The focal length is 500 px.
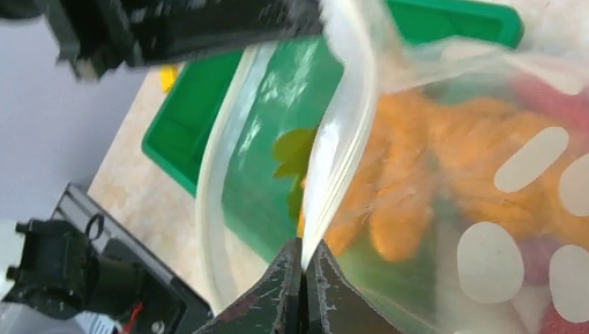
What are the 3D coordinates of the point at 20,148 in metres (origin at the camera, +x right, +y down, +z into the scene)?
(-0.407, -0.027, 0.759)

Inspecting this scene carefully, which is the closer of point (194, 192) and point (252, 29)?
point (252, 29)

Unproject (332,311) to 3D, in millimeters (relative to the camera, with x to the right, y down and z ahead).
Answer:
(7, 26, 89)

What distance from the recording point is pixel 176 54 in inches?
8.51

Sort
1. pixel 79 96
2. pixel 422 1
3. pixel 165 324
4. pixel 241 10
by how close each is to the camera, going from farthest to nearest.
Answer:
pixel 79 96 → pixel 165 324 → pixel 422 1 → pixel 241 10

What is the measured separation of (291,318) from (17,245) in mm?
471

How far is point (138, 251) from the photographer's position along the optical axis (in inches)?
24.58

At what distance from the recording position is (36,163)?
30.75 inches

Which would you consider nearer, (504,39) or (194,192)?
(504,39)

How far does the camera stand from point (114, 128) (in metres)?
0.839

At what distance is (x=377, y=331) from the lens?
79mm

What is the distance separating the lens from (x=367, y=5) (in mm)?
187

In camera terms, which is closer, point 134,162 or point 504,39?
point 504,39

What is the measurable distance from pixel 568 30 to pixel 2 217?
78.9 cm

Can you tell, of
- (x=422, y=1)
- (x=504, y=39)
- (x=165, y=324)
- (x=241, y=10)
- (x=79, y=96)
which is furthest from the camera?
(x=79, y=96)

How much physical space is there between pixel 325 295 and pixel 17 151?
30.85 inches

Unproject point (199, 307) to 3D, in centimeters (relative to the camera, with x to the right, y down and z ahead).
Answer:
(-9.7, 14.5, 51.6)

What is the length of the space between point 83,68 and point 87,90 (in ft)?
2.130

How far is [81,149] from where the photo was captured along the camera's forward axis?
32.15 inches

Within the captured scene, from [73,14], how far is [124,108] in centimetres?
67.3

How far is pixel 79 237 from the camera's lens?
52.9 cm

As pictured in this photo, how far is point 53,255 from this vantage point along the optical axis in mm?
498

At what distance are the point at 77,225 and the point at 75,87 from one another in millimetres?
213
